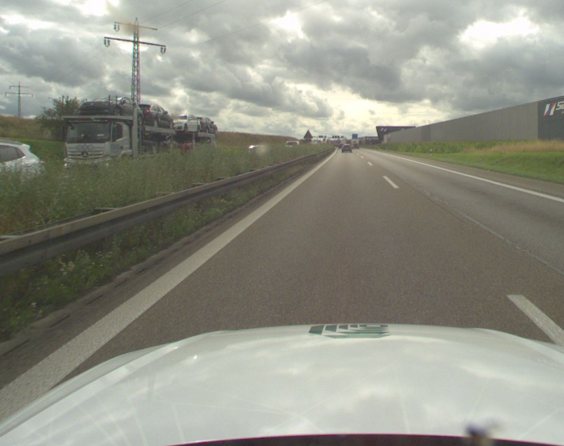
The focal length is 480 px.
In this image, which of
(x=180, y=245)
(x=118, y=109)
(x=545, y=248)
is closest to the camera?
(x=545, y=248)

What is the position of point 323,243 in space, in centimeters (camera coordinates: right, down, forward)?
(68, 30, 758)

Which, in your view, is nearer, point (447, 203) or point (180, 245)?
point (180, 245)

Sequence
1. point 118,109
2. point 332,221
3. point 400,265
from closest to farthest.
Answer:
point 400,265 → point 332,221 → point 118,109

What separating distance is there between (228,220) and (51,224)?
16.3 feet

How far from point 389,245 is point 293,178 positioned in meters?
15.2

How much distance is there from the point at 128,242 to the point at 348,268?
3.15m

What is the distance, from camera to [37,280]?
17.9 feet

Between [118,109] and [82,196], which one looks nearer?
[82,196]

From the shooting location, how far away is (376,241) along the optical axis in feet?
25.0

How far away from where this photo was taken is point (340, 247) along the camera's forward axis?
23.7 feet

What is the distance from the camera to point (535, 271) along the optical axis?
216 inches

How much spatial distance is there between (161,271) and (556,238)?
576 cm

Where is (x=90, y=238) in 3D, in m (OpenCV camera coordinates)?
(-2.09, 0.13, 5.80)

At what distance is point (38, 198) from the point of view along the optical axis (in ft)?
23.2

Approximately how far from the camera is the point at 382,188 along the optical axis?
16192mm

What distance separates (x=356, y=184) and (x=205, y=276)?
1282 cm

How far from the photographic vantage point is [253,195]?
1454 centimetres

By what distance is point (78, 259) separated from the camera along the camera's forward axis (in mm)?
5773

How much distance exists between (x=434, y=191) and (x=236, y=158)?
6271mm

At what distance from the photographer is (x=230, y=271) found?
616cm

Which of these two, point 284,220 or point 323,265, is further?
point 284,220

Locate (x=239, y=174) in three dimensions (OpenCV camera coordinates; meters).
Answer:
(-1.19, -1.45, 14.57)
